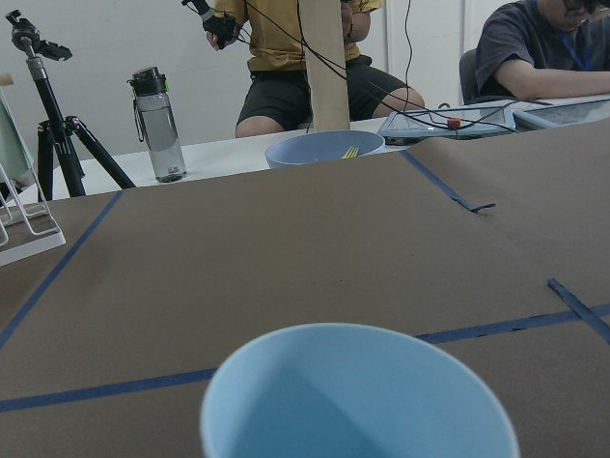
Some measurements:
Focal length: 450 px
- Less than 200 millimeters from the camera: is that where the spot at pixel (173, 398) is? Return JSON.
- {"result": false}
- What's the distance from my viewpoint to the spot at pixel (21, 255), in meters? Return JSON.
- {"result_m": 0.464}
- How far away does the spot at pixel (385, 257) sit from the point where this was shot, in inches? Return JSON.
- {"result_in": 15.0}
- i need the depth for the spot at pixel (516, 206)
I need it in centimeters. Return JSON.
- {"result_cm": 43.8}
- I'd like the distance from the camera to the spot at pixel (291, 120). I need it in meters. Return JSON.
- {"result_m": 1.397}
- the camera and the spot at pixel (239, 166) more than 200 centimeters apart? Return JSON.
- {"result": false}
